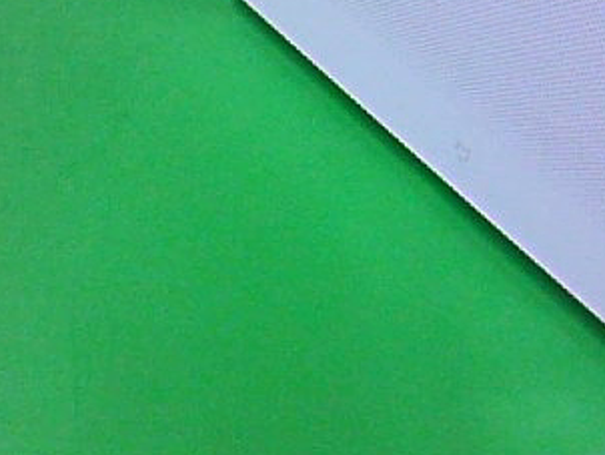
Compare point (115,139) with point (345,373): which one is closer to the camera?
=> point (345,373)
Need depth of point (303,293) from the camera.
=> 41 centimeters
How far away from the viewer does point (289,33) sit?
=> 47 centimeters
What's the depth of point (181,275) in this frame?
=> 41 centimeters
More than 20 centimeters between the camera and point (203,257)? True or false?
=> true
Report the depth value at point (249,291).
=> 40 centimeters
